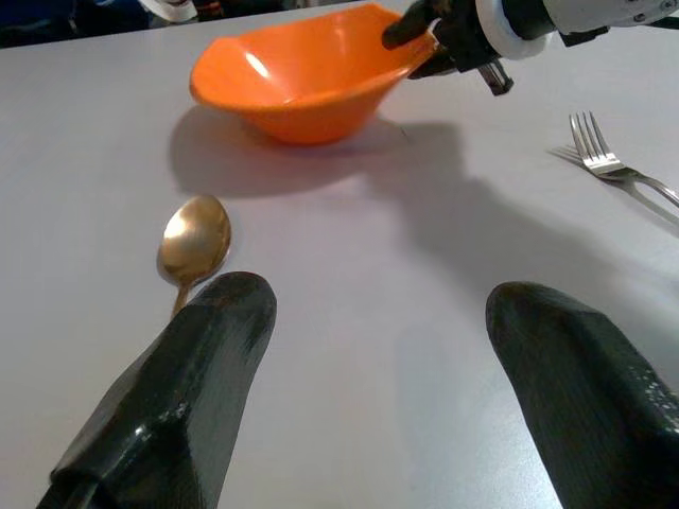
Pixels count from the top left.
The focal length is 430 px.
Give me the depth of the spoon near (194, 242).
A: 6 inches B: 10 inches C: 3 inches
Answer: B
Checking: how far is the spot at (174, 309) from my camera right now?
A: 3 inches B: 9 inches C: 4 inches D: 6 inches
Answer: B
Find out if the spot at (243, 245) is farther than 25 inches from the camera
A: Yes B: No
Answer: B
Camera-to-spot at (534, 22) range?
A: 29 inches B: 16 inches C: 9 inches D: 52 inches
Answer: C
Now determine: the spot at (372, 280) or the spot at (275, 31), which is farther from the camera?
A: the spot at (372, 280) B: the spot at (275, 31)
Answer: B
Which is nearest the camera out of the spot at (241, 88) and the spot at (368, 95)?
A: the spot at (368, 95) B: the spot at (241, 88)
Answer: A
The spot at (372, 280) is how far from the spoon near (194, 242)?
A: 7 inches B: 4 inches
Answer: B
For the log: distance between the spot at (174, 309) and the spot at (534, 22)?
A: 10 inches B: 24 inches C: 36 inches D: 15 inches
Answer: A
